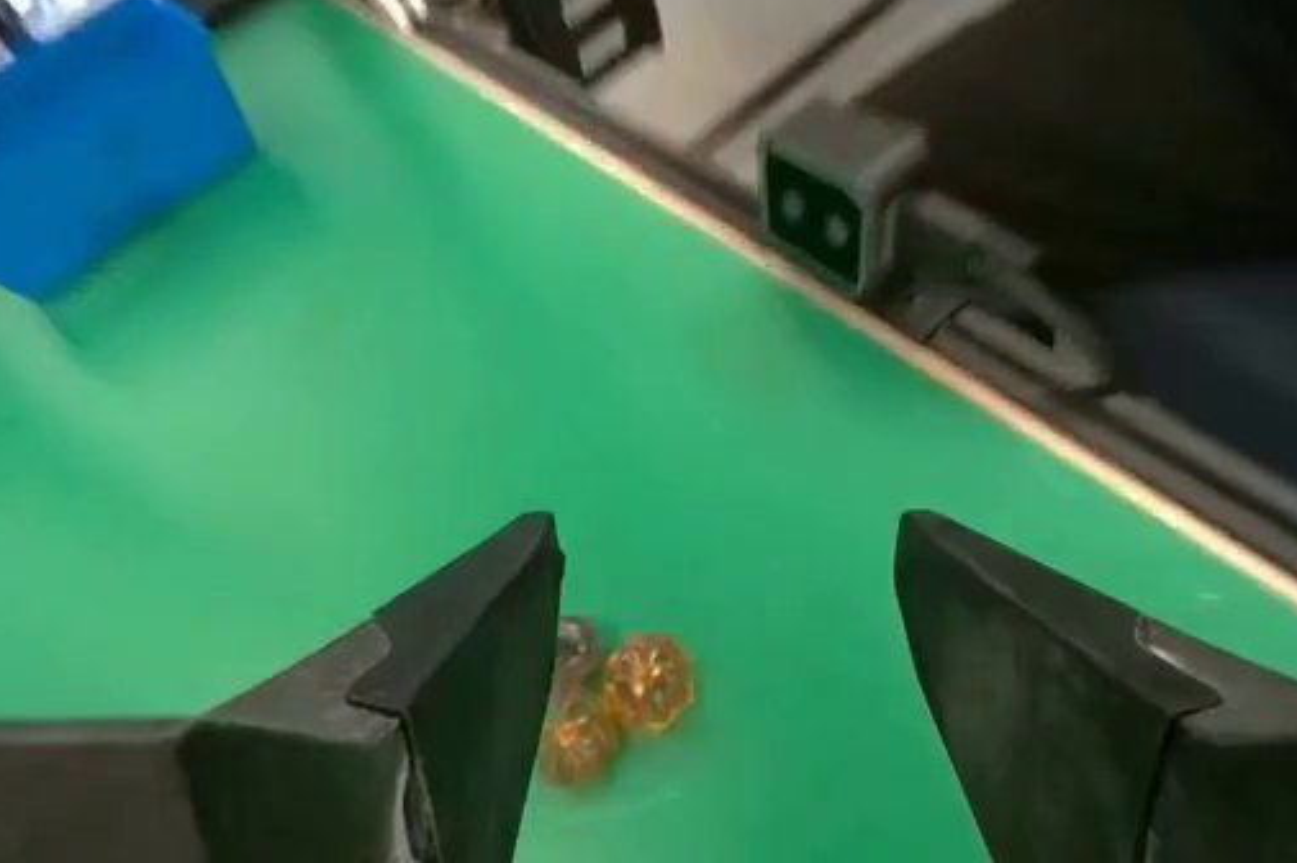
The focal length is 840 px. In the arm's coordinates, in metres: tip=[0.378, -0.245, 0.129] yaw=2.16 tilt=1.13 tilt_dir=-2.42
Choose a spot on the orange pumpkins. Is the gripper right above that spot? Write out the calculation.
Orange pumpkins: at (620, 694)
Where the gripper would land: (819, 817)
Offset right in the image ≈ -0.044 m
Offset up in the image ≈ 0.029 m
Image right, in the arm's axes = (cos(yaw), sin(yaw)) = (cos(2.16), sin(2.16)) = (-0.556, 0.831)
Image up, in the arm's axes = (-sin(yaw), cos(yaw)) = (-0.831, -0.556)
Move = offset right * image right + offset up * image up = -0.044 * (-0.556, 0.831) + 0.029 * (-0.831, -0.556) = (0.000, -0.053) m
New position = tip + move = (0.378, -0.245) + (0.000, -0.053) = (0.378, -0.298) m
Distance to move = sqrt(0.000^2 + (-0.053)^2) = 0.053 m
Lined up (within 0.02 m)? 0.053 >= 0.02, so no
